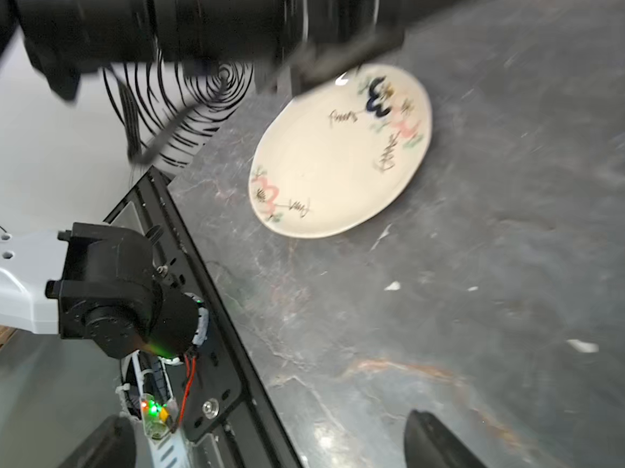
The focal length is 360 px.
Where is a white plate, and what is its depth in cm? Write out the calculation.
Location: (339, 154)
Opposite edges: (250, 199), (430, 109)
Size in pixels = √((430 − 250)² + (199 − 109)²) = 201 px
Physical size ≈ 19.8 cm
Depth = focal length × physical size / size in pixels = 360 × 19.8 / 201 = 35.5 cm
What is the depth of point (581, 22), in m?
0.301
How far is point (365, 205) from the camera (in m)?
0.333
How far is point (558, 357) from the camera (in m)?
0.216
